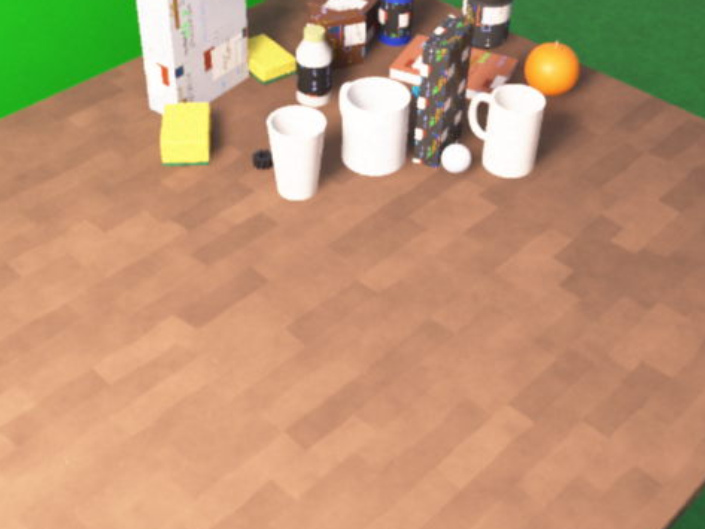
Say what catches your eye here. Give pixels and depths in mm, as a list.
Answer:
- mug (370, 131): 1375 mm
- jar (488, 9): 1633 mm
- bottle (397, 6): 1638 mm
- box (194, 26): 1445 mm

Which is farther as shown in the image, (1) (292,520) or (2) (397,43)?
(2) (397,43)

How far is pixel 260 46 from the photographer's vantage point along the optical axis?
1618mm

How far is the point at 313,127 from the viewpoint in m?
1.36

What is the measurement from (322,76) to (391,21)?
0.691ft

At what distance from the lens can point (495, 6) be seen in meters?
1.63

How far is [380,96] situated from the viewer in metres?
1.44

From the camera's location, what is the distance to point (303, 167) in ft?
4.38

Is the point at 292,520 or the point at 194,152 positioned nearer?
the point at 292,520

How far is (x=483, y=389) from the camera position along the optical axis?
44.67 inches

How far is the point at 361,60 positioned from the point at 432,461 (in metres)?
0.78

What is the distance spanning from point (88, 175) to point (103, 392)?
0.40 metres

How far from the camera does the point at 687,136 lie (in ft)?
4.97

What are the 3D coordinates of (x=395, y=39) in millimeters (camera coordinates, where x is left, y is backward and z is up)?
(-71, -1677, 367)

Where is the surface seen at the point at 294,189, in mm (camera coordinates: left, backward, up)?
(77, -1363, 99)

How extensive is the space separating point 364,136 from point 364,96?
0.08 m

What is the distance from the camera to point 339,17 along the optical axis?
1.58 meters
